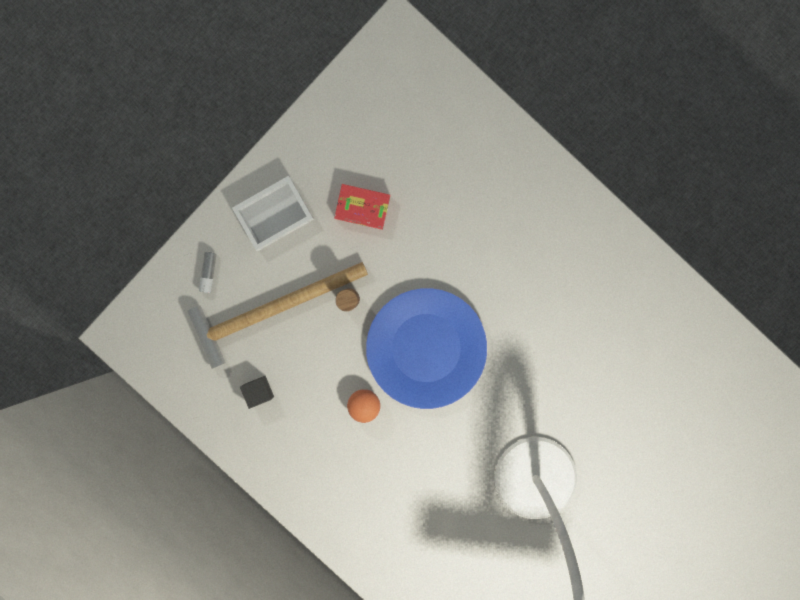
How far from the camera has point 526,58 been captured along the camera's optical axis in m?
2.194

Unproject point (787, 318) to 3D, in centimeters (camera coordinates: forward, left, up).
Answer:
(221.3, -101.2, -4.8)

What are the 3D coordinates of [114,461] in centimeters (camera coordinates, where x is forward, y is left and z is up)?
(166.1, 56.0, -31.7)

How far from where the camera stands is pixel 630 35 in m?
2.191

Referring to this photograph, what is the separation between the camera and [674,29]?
86.20 inches

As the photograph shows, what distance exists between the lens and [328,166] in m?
1.490

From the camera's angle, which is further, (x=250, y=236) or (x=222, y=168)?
(x=222, y=168)

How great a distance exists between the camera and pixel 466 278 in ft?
4.905

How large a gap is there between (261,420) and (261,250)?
0.302 meters

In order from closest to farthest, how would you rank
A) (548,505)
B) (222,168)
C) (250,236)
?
(548,505)
(250,236)
(222,168)

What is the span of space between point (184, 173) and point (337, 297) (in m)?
0.971

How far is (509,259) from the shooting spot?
1.494 meters

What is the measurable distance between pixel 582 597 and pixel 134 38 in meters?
1.790

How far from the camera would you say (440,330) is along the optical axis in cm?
149.4

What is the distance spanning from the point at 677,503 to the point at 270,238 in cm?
85.7

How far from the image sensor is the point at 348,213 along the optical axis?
57.66 inches

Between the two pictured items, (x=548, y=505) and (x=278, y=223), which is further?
(x=278, y=223)
